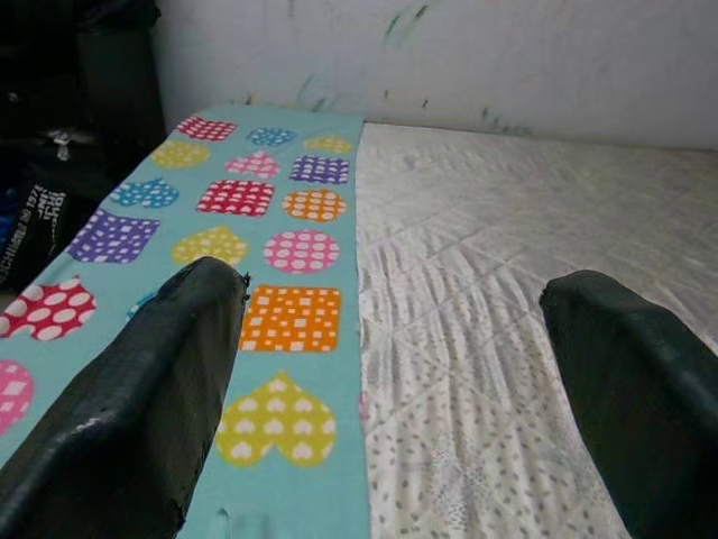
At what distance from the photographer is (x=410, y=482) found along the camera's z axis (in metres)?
0.449

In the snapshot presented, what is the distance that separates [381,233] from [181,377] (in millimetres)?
773

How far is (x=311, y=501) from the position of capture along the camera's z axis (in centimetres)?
42.3

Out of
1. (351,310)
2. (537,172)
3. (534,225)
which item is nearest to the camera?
(351,310)

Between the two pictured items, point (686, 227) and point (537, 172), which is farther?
point (537, 172)

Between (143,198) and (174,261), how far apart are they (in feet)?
0.712

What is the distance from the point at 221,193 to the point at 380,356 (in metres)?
0.501

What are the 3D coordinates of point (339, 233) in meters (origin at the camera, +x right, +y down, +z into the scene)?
(-0.036, -0.060, 0.821)

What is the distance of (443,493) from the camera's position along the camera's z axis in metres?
0.442

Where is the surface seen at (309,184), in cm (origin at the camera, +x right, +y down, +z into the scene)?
(-10.5, -17.0, 96.0)

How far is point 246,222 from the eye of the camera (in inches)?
32.39

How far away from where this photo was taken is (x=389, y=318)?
644mm

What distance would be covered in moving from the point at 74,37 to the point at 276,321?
30.22 inches

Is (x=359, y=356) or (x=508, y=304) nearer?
(x=359, y=356)

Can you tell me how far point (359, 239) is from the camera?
2.652ft

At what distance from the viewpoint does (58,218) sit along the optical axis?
3.444 feet

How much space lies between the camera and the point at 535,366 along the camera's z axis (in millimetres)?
589

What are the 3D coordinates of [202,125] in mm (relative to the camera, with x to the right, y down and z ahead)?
(-393, -354, 1150)

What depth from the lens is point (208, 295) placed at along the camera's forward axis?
0.077 meters

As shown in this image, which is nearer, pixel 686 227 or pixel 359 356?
pixel 359 356

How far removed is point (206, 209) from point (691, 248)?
918 mm

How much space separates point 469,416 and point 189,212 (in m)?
0.598

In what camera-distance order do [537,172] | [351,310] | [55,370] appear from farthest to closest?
[537,172]
[351,310]
[55,370]
